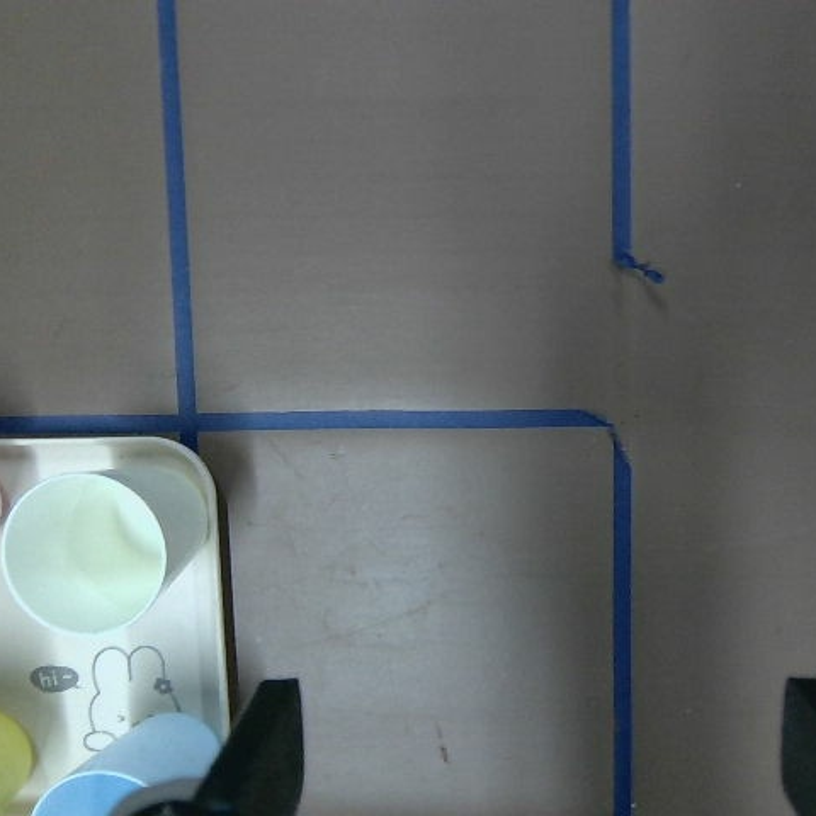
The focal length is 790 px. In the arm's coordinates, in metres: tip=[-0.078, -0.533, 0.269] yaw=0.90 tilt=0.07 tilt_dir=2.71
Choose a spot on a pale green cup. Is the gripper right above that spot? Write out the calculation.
Pale green cup: at (85, 548)
Going straight down, the gripper lands at: (523, 491)
Gap right in the picture ≈ -0.244 m
Gap up in the picture ≈ -0.027 m
Picture right, in the arm's axes = (cos(yaw), sin(yaw)) = (cos(0.90), sin(0.90)) = (0.622, 0.783)
Picture up, in the arm's axes = (-sin(yaw), cos(yaw)) = (-0.783, 0.622)
Move = gap right * picture right + gap up * picture up = -0.244 * (0.622, 0.783) + (-0.027) * (-0.783, 0.622) = (-0.131, -0.208) m
New position = tip + move = (-0.078, -0.533) + (-0.131, -0.208) = (-0.209, -0.741) m
Distance to move = sqrt((-0.131)^2 + (-0.208)^2) = 0.246 m
Lined up (within 0.02 m)? 0.246 >= 0.02, so no
